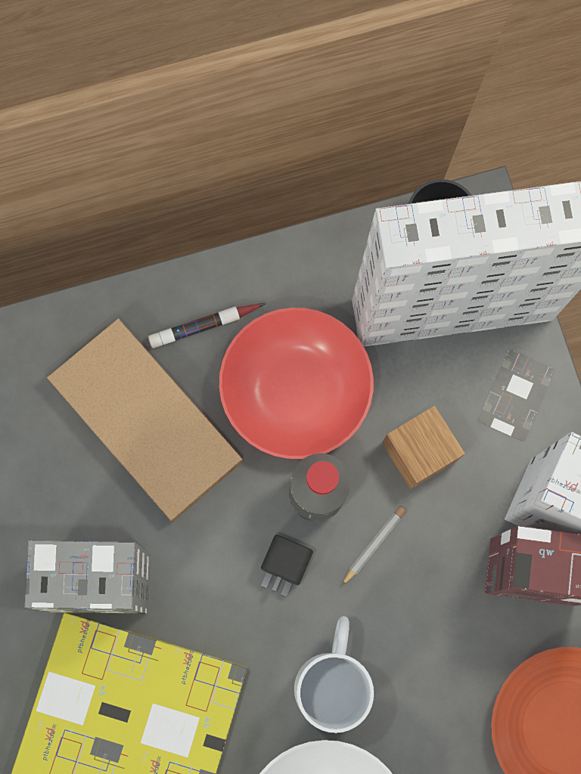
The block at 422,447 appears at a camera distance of 1.33m.
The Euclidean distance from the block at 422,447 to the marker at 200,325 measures 0.27m.
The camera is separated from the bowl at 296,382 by 1.39m.
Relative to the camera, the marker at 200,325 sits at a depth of 1.39m.
